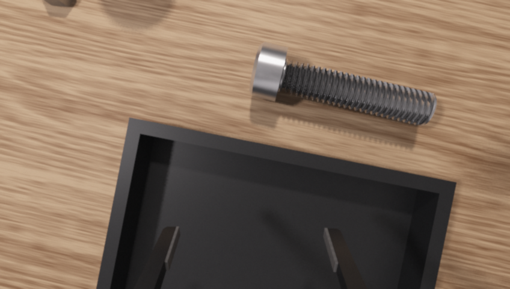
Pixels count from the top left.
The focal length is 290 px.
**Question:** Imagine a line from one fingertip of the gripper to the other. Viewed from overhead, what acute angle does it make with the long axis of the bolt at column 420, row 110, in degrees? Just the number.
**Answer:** 13

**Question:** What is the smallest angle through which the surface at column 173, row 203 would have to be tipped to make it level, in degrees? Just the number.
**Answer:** 0

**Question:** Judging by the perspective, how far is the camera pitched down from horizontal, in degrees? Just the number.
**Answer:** 88

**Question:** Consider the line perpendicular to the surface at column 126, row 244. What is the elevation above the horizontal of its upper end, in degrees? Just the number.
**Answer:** 0

